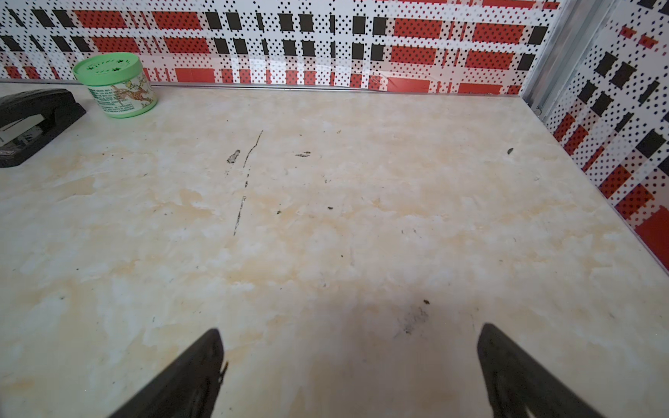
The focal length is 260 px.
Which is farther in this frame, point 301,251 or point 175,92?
point 175,92

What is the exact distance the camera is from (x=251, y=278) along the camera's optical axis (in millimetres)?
199

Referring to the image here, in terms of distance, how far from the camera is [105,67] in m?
0.32

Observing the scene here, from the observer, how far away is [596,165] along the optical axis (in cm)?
31.0

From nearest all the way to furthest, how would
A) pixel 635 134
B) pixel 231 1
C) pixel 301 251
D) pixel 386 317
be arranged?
pixel 386 317, pixel 301 251, pixel 635 134, pixel 231 1

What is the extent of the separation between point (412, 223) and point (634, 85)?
0.30 metres

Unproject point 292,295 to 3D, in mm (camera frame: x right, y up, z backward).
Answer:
(-29, -57, -190)

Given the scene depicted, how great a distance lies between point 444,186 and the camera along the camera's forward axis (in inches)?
9.94

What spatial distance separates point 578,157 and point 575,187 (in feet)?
0.45

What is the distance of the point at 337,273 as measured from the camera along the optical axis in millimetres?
199

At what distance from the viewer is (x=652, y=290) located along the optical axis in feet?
0.60

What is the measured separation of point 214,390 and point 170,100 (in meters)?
0.39

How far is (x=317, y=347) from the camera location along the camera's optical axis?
6.62 inches

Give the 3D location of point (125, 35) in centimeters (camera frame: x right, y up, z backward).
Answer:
(-32.6, 25.6, -41.1)

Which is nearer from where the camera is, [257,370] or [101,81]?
[257,370]

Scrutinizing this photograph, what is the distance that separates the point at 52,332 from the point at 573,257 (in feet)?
1.24

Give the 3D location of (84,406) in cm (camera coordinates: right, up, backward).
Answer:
(-13.8, -10.2, -15.5)

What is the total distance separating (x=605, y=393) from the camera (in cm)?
14.6

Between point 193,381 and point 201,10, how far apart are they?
1.521ft

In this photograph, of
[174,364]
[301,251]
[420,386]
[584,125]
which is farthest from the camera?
[584,125]

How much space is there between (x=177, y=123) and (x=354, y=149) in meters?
0.23

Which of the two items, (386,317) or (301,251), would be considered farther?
(301,251)

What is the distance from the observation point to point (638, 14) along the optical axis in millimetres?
258
